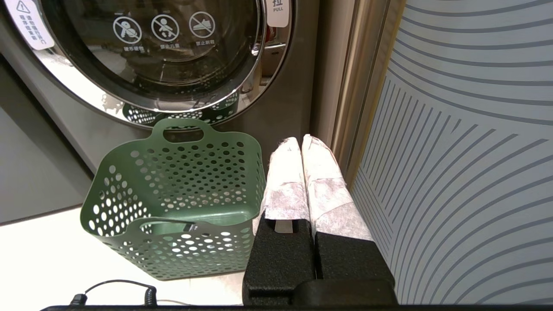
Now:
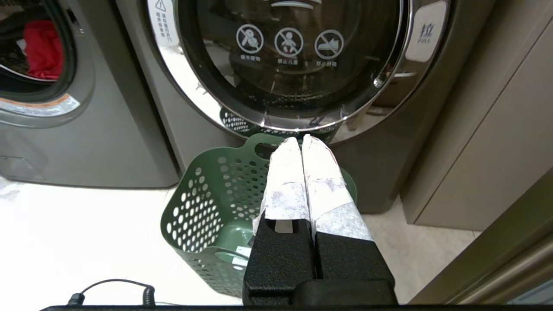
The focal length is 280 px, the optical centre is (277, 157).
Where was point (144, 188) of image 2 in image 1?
[63, 210]
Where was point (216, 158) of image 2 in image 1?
[128, 153]
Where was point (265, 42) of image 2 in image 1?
[143, 31]
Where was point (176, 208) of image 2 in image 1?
[96, 206]
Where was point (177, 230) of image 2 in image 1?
[102, 226]
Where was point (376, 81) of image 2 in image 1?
[253, 51]
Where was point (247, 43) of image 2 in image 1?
[126, 34]
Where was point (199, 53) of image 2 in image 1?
[81, 52]
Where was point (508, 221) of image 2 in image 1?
[351, 126]
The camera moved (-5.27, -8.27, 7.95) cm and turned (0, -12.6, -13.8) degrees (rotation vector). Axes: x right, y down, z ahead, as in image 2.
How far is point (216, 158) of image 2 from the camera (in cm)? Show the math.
In image 1: (128, 153)
Lens distortion: small
Without the rotation = (128, 153) rotated by (0, 12.6, 13.8) degrees = (204, 128)
Disparity in y = 128 - 158 = -30 px
Pixels from centre = 128 - 157 = -29 px
Depth = (focal length * move down - pixels from centre * move ahead) / disparity = (280 * (-8.27) - (-29) * 7.95) / (-30) = (-2315.6 - (-230.55)) / (-30) = -2085.05 / (-30) = 69.5 cm
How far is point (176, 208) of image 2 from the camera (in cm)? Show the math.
In image 1: (96, 206)
Lens distortion: small
Without the rotation = (96, 206) rotated by (0, 12.6, 13.8) degrees = (168, 168)
Disparity in y = 168 - 208 = -40 px
Pixels from centre = 168 - 157 = 11 px
Depth = (focal length * move down - pixels from centre * move ahead) / disparity = (280 * (-8.27) - 11 * 7.95) / (-40) = (-2315.6 - 87.45) / (-40) = -2403.05 / (-40) = 60.1 cm
